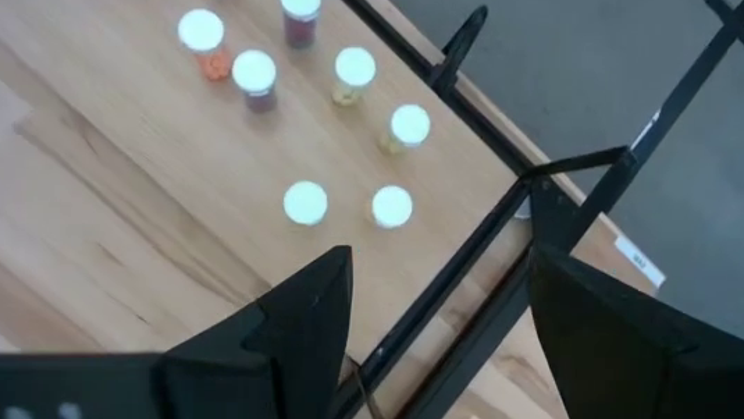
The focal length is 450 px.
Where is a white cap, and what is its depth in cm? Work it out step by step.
Position in the image: (305, 203)
Edges: (284, 203), (327, 203)
Size in the image = 327 - 284 = 43 px
Physical size: about 2.6 cm
Depth = focal length * physical size / size in the image = 450 * 2.6 / 43 = 27.2 cm
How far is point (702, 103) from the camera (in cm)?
155.7
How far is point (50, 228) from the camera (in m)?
0.34
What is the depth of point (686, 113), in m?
1.54
